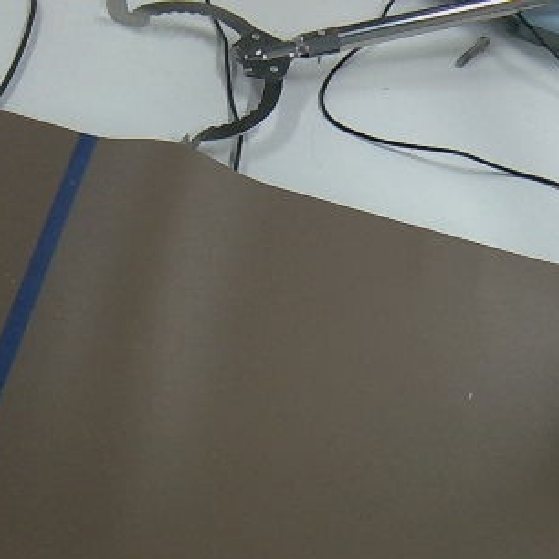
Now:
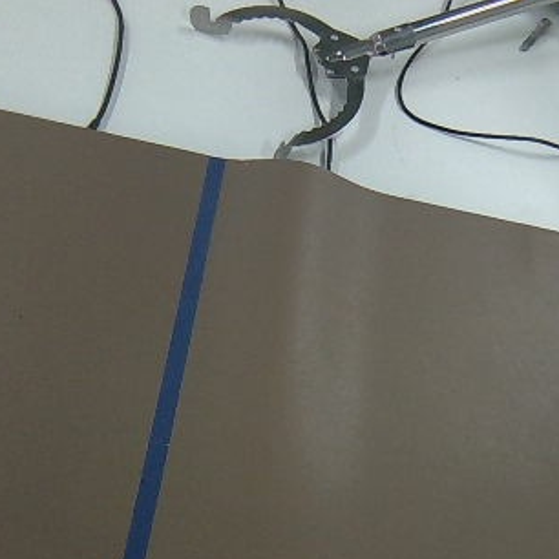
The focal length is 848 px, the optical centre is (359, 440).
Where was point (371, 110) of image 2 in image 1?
[290, 112]
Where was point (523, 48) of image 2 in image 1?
[458, 63]
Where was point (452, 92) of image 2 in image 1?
[379, 101]
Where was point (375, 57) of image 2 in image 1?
[297, 59]
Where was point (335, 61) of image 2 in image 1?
[254, 59]
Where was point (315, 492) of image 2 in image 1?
[147, 490]
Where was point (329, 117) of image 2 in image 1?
[242, 115]
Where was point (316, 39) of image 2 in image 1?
[237, 37]
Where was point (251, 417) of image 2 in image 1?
[86, 405]
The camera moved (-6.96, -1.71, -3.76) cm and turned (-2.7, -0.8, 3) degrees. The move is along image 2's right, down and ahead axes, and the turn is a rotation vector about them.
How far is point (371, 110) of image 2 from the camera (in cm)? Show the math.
Same point in image 1: (290, 112)
Lens distortion: small
Corrected for the turn = (290, 112) rotated by (2.7, 0.8, -3) degrees = (282, 69)
Shift in x = 282 - 371 = -89 px
Pixels from centre = 282 - 359 = -77 px
Depth = (focal length * move right - pixels from centre * move ahead) / shift = (848 * (-6.96) - (-77) * (-3.76)) / (-89) = (-5902.08 - 289.52) / (-89) = -6191.6 / (-89) = 69.6 cm
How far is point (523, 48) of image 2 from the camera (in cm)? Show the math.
Same point in image 1: (458, 63)
Lens distortion: small
Corrected for the turn = (458, 63) rotated by (2.7, 0.8, -3) degrees = (451, 8)
Shift in x = 451 - 523 = -72 px
Pixels from centre = 451 - 359 = 92 px
Depth = (focal length * move right - pixels from centre * move ahead) / shift = (848 * (-6.96) - 92 * (-3.76)) / (-72) = (-5902.08 - (-345.92)) / (-72) = -5556.16 / (-72) = 77.2 cm
